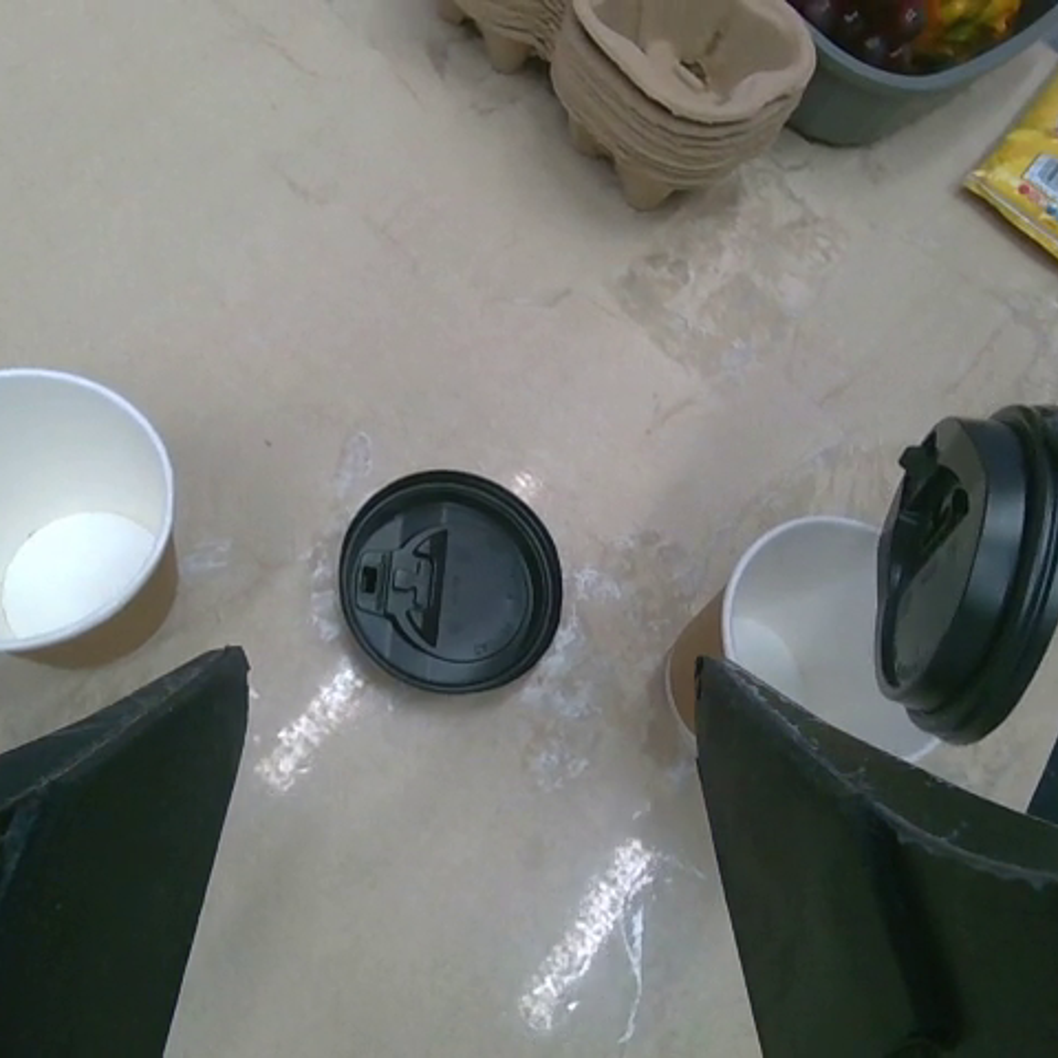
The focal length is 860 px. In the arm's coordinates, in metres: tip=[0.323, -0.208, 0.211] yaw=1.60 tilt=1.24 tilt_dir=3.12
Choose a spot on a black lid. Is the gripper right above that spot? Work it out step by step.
Black lid: pixel (448, 567)
Where the gripper would land: (406, 794)
Gap right in the picture: about 0.012 m
Gap up in the picture: about 0.090 m
Picture right, in the arm's axes = (cos(yaw), sin(yaw)) = (cos(1.60), sin(1.60)) = (-0.029, 1.000)
Picture up, in the arm's axes = (-sin(yaw), cos(yaw)) = (-1.000, -0.029)
Move = gap right * picture right + gap up * picture up = 0.012 * (-0.029, 1.000) + 0.090 * (-1.000, -0.029) = (-0.090, 0.009) m
New position = tip + move = (0.323, -0.208) + (-0.090, 0.009) = (0.233, -0.199) m
Distance to move = sqrt((-0.090)^2 + 0.009^2) = 0.090 m
Lined up (within 0.02 m)? 0.090 >= 0.02, so no
